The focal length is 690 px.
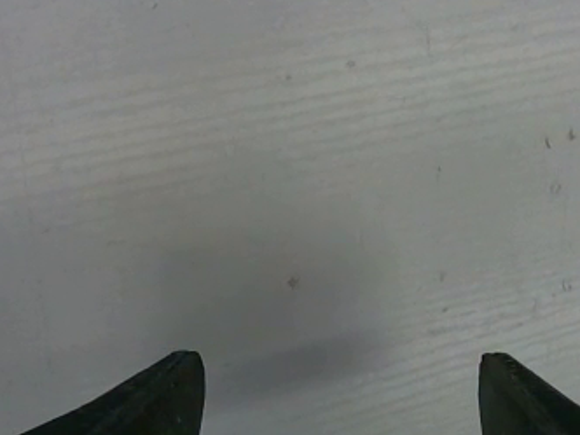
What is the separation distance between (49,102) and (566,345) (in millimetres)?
166

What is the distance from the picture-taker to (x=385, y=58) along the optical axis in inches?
7.72

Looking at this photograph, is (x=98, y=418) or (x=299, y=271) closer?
(x=98, y=418)

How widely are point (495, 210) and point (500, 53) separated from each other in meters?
0.04

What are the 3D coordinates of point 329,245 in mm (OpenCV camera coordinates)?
(12, 8, 199)

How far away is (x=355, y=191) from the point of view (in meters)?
0.20

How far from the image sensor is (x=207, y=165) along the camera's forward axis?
0.641 ft

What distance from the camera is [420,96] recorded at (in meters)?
0.20

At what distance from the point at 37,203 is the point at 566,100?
0.15 m

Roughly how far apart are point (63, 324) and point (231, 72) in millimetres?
84

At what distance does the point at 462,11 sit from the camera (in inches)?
7.73

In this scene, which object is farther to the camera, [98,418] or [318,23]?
[318,23]

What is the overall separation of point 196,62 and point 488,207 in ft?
0.30

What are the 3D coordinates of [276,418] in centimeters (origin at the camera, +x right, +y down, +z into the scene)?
(-0.4, 6.0, 20.2)

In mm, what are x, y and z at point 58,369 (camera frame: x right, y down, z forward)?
(-65, 43, 197)

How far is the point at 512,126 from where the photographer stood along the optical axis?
0.20 metres

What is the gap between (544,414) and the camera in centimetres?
9.7

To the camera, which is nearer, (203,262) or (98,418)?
(98,418)

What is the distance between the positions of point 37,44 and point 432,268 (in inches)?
4.86

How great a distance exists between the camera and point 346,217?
0.20 meters

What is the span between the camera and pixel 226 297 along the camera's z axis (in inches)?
7.80
